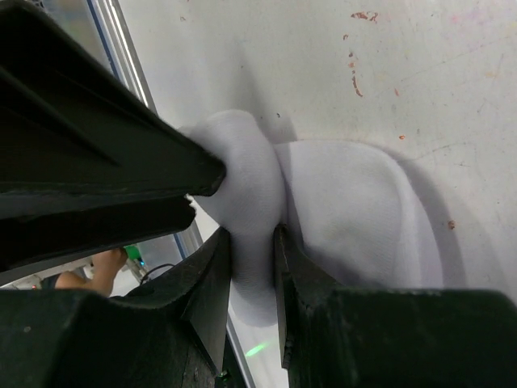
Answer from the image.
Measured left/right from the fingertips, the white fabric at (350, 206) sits 4 centimetres to the right.
